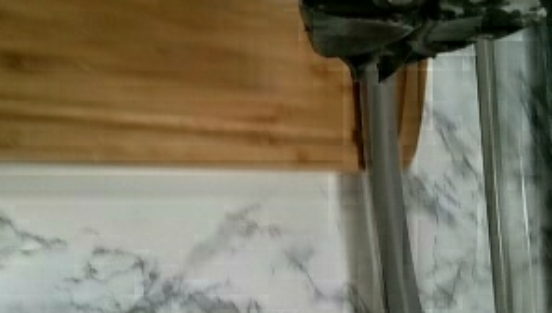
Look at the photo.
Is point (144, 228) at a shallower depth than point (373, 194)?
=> yes
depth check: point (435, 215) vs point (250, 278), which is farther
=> The farther one is point (435, 215).
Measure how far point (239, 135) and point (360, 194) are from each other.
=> ~9.4 cm
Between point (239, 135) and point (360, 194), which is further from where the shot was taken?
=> Point (360, 194) is further away.
